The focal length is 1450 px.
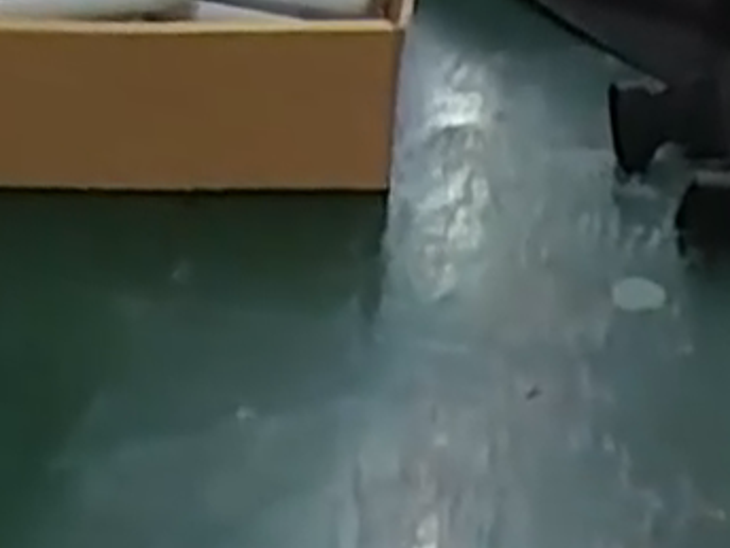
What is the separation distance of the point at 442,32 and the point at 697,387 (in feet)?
0.722

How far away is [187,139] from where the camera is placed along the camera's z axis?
0.512m

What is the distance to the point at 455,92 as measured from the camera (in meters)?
0.582

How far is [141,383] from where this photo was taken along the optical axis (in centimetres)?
44.9

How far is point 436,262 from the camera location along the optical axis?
49.8 cm

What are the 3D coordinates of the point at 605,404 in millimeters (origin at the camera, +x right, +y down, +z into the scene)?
(71, 38, 443)

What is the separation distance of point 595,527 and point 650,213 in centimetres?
14.8

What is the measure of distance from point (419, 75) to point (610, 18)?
9.4 centimetres

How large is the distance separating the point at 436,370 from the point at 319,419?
1.57 inches

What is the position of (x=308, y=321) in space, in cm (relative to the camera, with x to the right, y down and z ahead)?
(-1.9, 1.5, 47.7)

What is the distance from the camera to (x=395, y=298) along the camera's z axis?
0.486m

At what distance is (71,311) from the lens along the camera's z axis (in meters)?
0.477

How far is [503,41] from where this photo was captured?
61.7 centimetres

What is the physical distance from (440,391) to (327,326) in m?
0.049

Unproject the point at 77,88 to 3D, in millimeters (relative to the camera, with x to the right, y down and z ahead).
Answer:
(-100, -64, 495)

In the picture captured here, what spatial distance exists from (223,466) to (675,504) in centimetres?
12.6

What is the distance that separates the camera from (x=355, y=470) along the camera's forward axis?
1.386 feet

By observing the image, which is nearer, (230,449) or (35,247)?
(230,449)

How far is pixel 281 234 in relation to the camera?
513mm

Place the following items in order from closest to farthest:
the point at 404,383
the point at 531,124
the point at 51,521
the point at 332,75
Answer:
the point at 51,521
the point at 404,383
the point at 332,75
the point at 531,124

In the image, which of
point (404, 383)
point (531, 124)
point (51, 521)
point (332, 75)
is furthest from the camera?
point (531, 124)

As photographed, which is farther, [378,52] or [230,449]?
[378,52]

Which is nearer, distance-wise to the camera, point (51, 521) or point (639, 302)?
point (51, 521)
